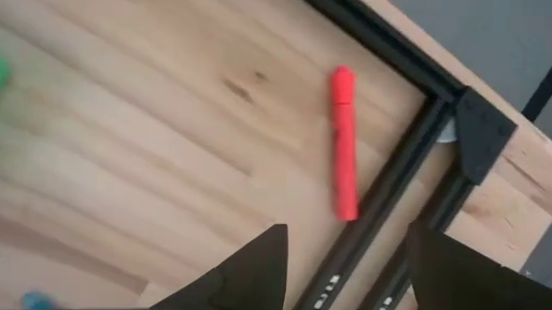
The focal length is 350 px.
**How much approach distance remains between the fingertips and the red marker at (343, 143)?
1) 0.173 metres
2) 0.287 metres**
1

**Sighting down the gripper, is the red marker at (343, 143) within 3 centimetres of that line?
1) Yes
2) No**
1

